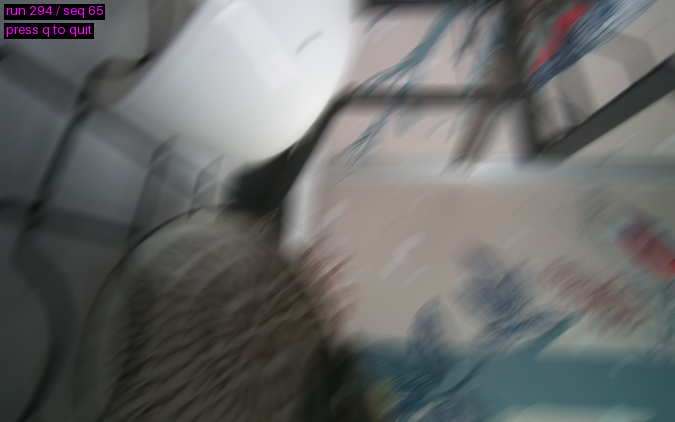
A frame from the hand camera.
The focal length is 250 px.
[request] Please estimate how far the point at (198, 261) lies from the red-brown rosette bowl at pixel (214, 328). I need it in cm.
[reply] That's roughly 3.8 cm.
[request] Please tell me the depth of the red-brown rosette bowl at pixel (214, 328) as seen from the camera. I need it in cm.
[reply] I'd estimate 13.8 cm.
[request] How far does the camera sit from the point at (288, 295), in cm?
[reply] That's 12.8 cm.
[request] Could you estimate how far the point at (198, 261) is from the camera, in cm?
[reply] Maybe 12.6 cm.
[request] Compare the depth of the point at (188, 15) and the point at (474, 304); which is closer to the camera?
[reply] The point at (188, 15) is nearer.
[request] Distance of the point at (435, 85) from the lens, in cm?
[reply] Maybe 54.0 cm.
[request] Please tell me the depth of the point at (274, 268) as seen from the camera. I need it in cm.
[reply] The point at (274, 268) sits about 12.7 cm away.
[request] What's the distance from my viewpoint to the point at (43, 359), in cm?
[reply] Looks like 9.5 cm.
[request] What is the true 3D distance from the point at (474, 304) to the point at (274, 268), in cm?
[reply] About 51.8 cm, straight-line.
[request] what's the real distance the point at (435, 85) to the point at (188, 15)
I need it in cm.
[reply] Around 58.3 cm.
